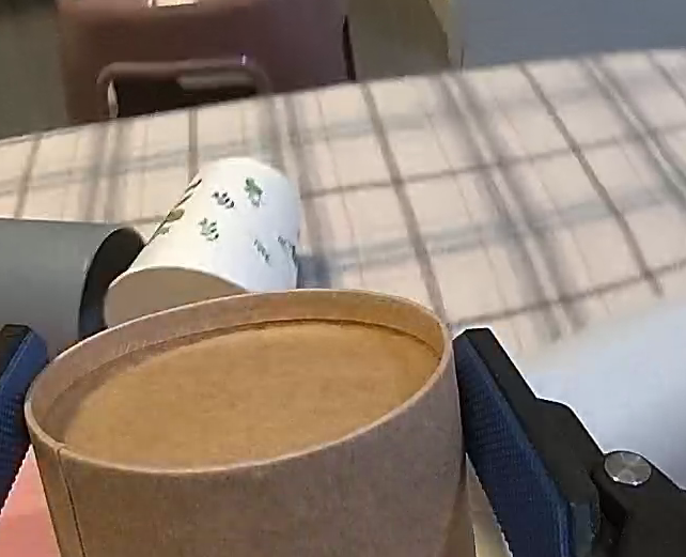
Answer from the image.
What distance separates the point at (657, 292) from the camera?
Around 28.2 cm
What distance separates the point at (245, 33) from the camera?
Around 63.5 cm
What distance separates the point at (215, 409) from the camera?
Around 10.2 cm
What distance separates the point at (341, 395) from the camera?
Around 10.5 cm
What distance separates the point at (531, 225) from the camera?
Around 31.5 cm
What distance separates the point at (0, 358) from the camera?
Around 9.4 cm
